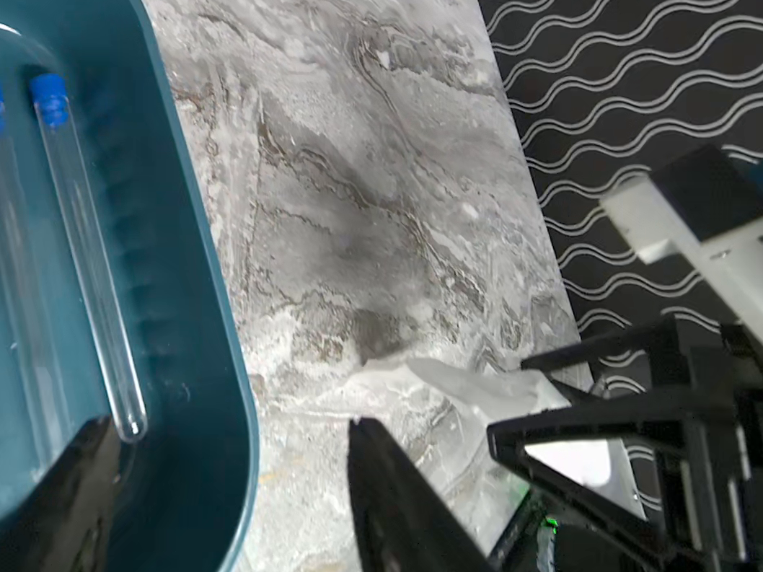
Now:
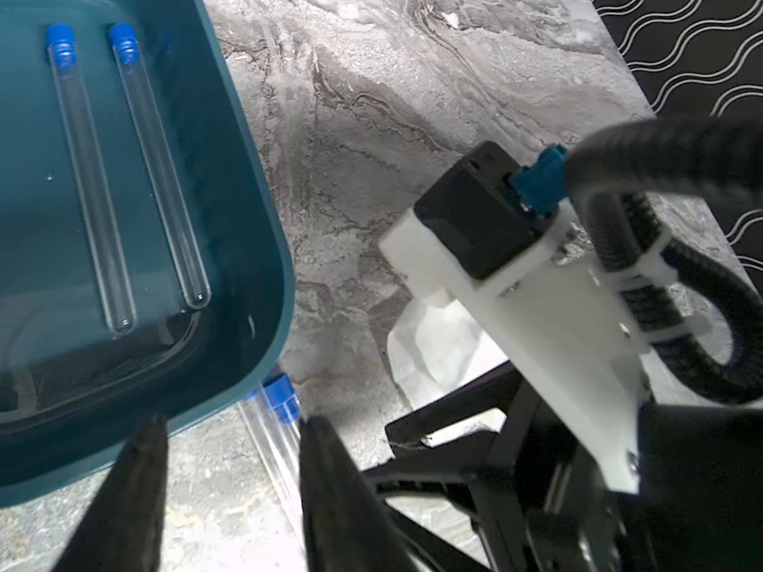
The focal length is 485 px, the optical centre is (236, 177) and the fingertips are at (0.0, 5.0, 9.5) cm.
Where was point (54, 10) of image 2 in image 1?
out of view
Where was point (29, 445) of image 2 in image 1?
out of view
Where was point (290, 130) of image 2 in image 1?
[233, 197]
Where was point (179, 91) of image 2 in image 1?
[124, 174]
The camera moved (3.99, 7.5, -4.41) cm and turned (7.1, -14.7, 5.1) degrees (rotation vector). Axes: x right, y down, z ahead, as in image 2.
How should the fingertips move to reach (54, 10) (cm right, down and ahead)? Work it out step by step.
Match in image 1: out of view, so can't triangulate
Depth ≈ 28.2 cm
Right of the camera ≈ -10.6 cm
Down from the camera ≈ -9.1 cm
From the fingertips = (right, down, depth) − fingertips = (-10.6, -9.1, 28.2) − (0.0, 5.0, 9.5) = (-10.6, -14.1, 18.7) cm
Between the fingers? no
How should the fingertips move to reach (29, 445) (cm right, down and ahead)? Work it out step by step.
Match in image 1: out of view, so can't triangulate
Depth ≈ 19.8 cm
Right of the camera ≈ -8.5 cm
Down from the camera ≈ 10.3 cm
From the fingertips = (right, down, depth) − fingertips = (-8.5, 10.3, 19.8) − (0.0, 5.0, 9.5) = (-8.5, 5.3, 10.3) cm
Between the fingers? no
